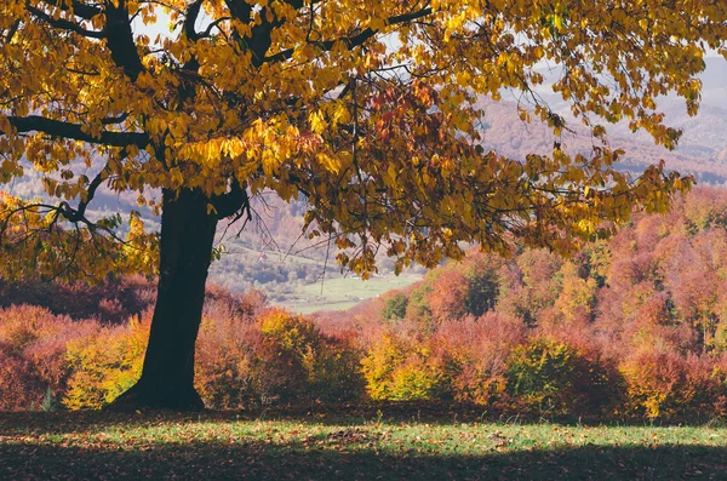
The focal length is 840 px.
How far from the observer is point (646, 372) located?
1326 inches

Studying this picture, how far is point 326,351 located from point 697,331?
5360 cm

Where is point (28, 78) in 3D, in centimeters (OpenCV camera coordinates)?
(-414, -201, 1037)

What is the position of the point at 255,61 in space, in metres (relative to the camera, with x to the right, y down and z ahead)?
(-1.55, -2.56, 11.98)

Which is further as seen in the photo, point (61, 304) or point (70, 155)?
point (61, 304)

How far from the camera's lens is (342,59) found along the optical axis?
10.9 metres

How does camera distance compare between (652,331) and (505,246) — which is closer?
(505,246)

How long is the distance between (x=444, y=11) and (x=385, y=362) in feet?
65.1

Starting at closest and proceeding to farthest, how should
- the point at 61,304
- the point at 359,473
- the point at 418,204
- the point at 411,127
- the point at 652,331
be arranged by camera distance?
1. the point at 359,473
2. the point at 411,127
3. the point at 418,204
4. the point at 61,304
5. the point at 652,331

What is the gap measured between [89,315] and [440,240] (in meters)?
34.9

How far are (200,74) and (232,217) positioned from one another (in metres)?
3.02

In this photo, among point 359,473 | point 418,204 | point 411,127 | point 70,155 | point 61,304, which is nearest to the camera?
point 359,473

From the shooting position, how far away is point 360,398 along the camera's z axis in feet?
95.3

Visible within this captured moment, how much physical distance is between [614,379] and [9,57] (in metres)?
28.1

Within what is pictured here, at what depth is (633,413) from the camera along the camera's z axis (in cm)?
3328

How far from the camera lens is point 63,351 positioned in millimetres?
31703

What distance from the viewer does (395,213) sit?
11680 millimetres

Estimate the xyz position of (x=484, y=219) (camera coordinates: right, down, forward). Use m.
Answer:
(1.69, -0.29, 11.77)

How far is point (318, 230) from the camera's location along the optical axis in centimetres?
1420

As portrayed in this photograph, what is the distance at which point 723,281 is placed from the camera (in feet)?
242

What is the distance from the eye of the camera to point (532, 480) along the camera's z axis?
25.3 feet

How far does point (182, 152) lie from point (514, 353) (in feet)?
75.0
